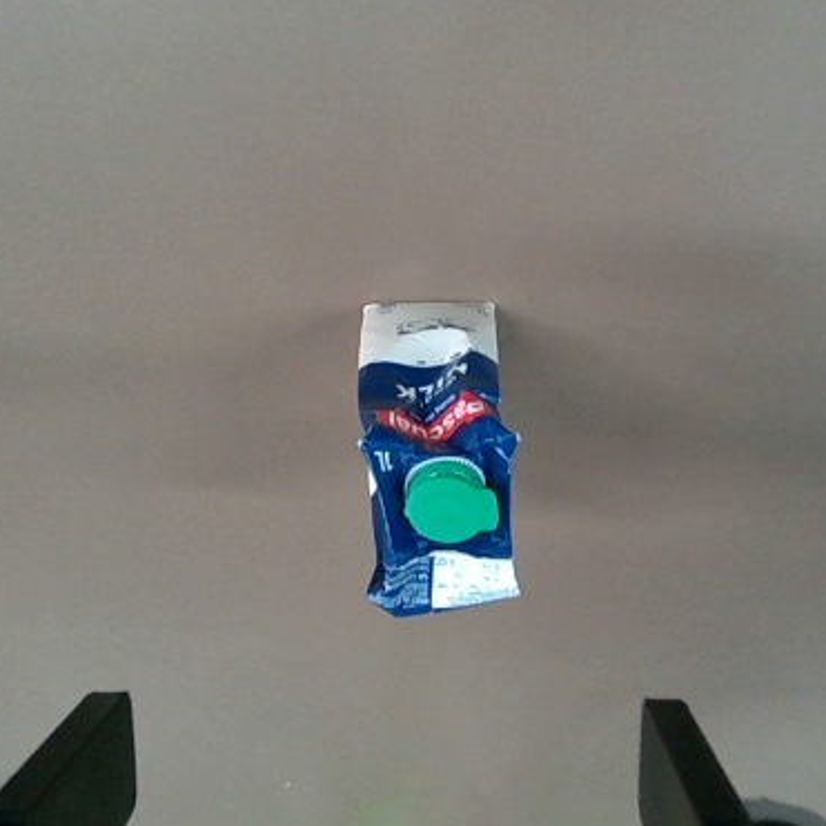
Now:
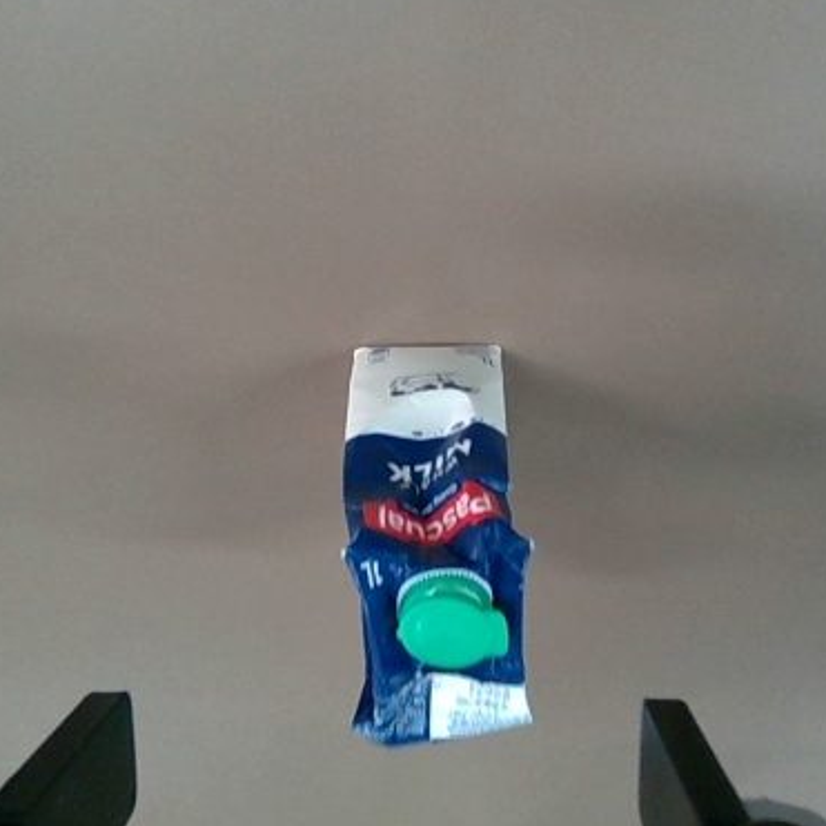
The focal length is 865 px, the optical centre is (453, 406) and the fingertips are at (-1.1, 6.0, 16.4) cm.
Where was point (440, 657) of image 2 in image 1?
[440, 532]
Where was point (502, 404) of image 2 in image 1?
[494, 342]
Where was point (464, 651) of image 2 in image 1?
[461, 526]
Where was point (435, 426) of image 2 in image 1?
[436, 356]
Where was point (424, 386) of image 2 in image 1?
[426, 327]
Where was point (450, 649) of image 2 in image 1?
[449, 524]
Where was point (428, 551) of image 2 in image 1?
[431, 446]
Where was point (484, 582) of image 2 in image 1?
[477, 468]
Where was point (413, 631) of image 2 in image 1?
[417, 508]
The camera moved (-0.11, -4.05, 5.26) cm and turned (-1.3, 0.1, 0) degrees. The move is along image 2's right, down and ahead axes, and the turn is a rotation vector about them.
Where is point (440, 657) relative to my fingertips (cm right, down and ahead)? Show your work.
In image 1: (440, 532)
Lens distortion: small
Corrected for the turn = (440, 532) rotated by (1.3, -0.1, 0) degrees = (439, 512)
Parallax in y = 512 - 657 = -145 px
Pixels from centre = 512 - 406 = 106 px
Depth = (focal length × move down - pixels from centre × move ahead) / parallax = (865 × (-4.05) - 106 × 5.26) / (-145) = (-3503.25 - 557.56) / (-145) = -4060.81 / (-145) = 28.0 cm
Right of the camera = (x - centre x) × depth / focal length = (440 - 453) × 28.0 / 865 = -0.4 cm
Down from the camera = (y - centre y) × depth / focal length = (657 - 406) × 28.0 / 865 = 8.1 cm
From the fingertips = (right, down, depth) - fingertips = (-0.4, 8.1, 28.0) - (-1.1, 6.0, 16.4) = (0.7, 2.1, 11.6) cm
Between the fingers? no
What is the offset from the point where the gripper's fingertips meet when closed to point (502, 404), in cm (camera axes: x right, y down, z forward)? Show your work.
In image 1: (494, 342)
Lens distortion: small
Corrected for the turn = (494, 342) rotated by (1.3, -0.1, 0) degrees = (493, 322)
Parallax in y = 322 - 404 = -82 px
Pixels from centre = 322 - 406 = -84 px
Depth = (focal length × move down - pixels from centre × move ahead) / parallax = (865 × (-4.05) - (-84) × 5.26) / (-82) = (-3503.25 - (-441.84)) / (-82) = -3061.41 / (-82) = 37.3 cm
Right of the camera = (x - centre x) × depth / focal length = (502 - 453) × 37.3 / 865 = 2.1 cm
Down from the camera = (y - centre y) × depth / focal length = (404 - 406) × 37.3 / 865 = -0.1 cm
From the fingertips = (right, down, depth) - fingertips = (2.1, -0.1, 37.3) - (-1.1, 6.0, 16.4) = (3.2, -6.1, 20.9) cm
Between the fingers? no
